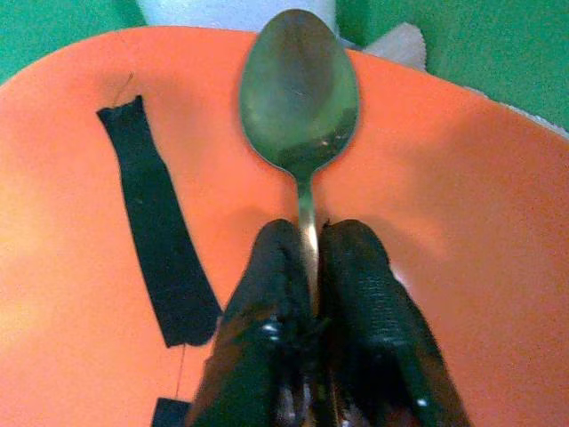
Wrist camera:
What distance is pixel (427, 107) from the camera at? No need to be exact. Say it as you would aloud.
Eleven centimetres
How far from pixel (530, 189) is the spoon seen at (300, 99)? No need to be exact. Say it as you would aloud.
Seven centimetres
Depth check: which is nearer the camera, pixel (530, 189) or pixel (44, 118)?
Pixel (530, 189)
Is the spoon seen at (300, 99) less than 7 centimetres from the camera?
No
So how far is pixel (306, 150) from pixel (424, 117)? No need to be exact. Say it as you would aloud.
Four centimetres
Where along the depth axis is pixel (306, 150), counting from the camera? No need to be exact. Say it as you would aloud.
Eleven centimetres
Please report the distance between the lens and pixel (424, 117). No need to be exact. Say it as you would aloud.
Eleven centimetres
